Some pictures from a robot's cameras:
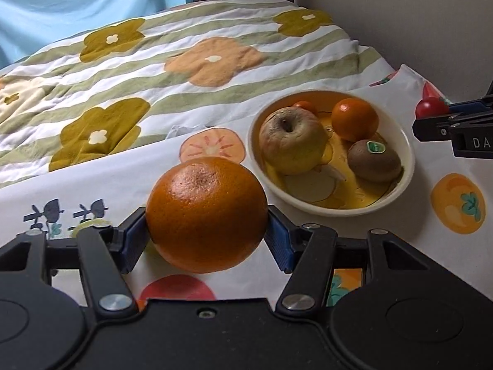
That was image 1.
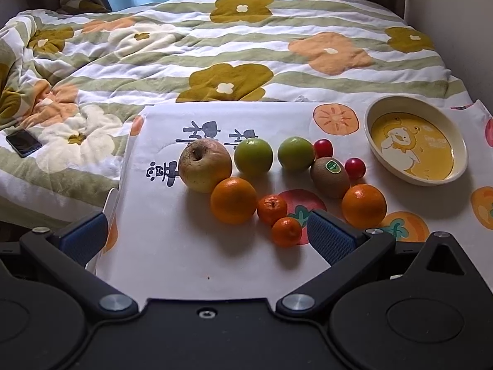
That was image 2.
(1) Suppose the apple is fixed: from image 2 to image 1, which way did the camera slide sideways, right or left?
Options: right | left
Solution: left
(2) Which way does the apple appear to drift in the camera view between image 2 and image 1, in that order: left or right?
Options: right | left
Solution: right
